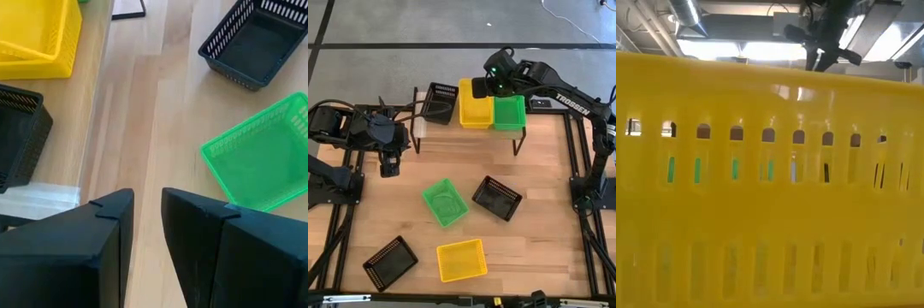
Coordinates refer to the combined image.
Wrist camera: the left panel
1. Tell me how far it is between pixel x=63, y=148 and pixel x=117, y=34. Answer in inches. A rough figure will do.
12 inches or so.
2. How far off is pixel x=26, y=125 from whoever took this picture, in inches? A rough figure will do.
The camera is 13 inches from pixel x=26, y=125.
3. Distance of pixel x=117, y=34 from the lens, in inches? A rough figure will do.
Close to 21 inches.
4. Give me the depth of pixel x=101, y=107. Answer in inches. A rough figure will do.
20 inches, roughly.
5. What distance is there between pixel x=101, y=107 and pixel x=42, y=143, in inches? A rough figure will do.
Approximately 8 inches.
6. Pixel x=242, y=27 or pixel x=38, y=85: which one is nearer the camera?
Pixel x=38, y=85 is closest.
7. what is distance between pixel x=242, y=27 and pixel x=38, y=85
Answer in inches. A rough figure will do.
That's roughly 14 inches.
